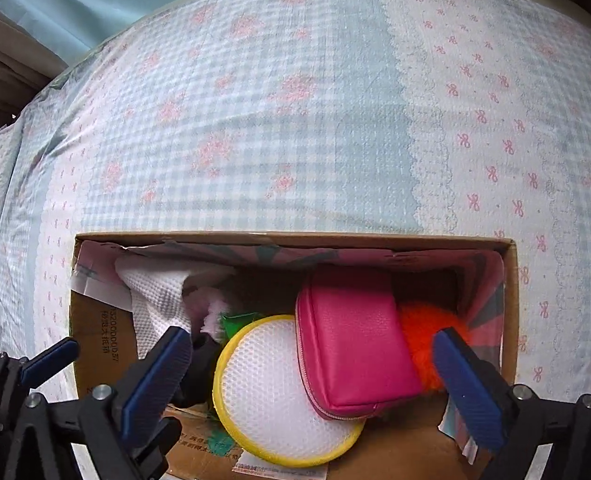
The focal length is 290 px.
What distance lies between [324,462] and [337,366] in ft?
0.236

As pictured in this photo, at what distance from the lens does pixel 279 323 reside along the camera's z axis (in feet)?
0.632

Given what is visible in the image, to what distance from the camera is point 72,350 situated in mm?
151

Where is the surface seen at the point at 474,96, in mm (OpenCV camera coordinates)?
(182, -151, 226)

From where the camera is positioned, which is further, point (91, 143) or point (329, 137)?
point (91, 143)

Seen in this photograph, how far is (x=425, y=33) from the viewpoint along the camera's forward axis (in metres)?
0.252

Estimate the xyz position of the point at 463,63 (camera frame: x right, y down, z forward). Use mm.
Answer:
(184, -200, 234)

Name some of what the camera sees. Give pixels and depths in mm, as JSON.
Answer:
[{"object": "orange pompom", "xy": [426, 332], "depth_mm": 161}, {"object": "pink zip pouch", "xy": [351, 350], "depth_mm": 151}, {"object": "white textured cloth", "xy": [154, 294], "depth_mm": 201}, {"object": "cardboard box", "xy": [98, 318], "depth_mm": 209}]

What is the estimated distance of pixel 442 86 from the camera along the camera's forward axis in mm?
238

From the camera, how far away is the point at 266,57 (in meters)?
0.299

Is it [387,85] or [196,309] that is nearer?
[196,309]

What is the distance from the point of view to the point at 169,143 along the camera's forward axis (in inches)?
12.22

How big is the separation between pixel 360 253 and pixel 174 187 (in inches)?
9.01

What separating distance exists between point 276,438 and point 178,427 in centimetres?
6.2

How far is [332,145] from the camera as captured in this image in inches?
10.12

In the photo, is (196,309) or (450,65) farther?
(450,65)

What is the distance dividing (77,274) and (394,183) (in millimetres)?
285

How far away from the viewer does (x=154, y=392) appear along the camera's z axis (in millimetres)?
80
